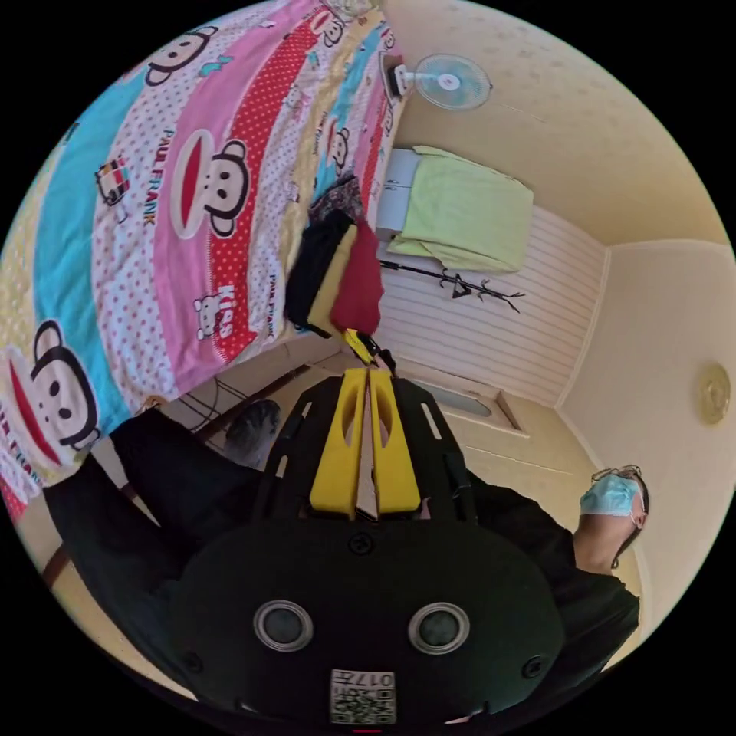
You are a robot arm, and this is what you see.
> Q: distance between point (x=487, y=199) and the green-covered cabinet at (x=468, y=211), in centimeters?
23.4
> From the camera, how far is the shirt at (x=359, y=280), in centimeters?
59.3
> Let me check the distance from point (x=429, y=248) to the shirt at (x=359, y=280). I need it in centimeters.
145.5
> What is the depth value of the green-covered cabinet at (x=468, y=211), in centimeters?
138.7
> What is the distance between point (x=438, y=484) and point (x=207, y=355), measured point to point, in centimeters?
42.1
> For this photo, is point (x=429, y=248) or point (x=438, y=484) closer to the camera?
point (x=438, y=484)
